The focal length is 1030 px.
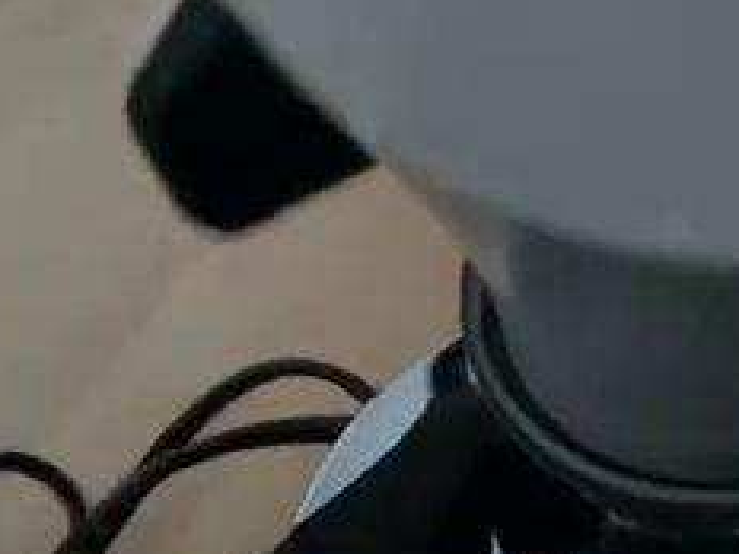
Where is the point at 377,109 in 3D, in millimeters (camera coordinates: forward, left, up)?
(56, -1, 9)

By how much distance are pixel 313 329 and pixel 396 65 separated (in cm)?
21.3

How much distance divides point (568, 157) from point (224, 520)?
0.594ft

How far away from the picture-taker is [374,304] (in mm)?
269

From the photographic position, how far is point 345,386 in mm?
244

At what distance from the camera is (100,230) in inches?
12.39

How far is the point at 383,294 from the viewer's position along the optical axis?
0.272m

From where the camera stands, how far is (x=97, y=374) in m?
0.264

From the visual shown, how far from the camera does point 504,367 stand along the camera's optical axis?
85 mm

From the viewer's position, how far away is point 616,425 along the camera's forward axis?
0.077m

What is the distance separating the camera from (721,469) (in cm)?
7.6

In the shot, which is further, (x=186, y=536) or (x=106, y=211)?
(x=106, y=211)

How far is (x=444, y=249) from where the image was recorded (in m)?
0.284

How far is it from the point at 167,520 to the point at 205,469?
0.54 inches

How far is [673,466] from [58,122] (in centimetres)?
32.8

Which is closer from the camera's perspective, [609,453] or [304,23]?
[304,23]

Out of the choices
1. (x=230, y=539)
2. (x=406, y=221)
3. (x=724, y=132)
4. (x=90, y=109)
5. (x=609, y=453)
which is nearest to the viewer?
(x=724, y=132)

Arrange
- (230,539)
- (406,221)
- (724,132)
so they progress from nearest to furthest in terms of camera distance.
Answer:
(724,132) < (230,539) < (406,221)

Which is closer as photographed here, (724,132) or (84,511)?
(724,132)

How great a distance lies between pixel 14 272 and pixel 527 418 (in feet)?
0.805

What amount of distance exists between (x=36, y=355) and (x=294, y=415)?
7.1cm

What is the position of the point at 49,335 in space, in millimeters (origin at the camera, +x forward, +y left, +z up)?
(279, 78, -15)

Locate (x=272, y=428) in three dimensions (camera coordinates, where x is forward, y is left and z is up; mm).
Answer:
(234, 20, -33)
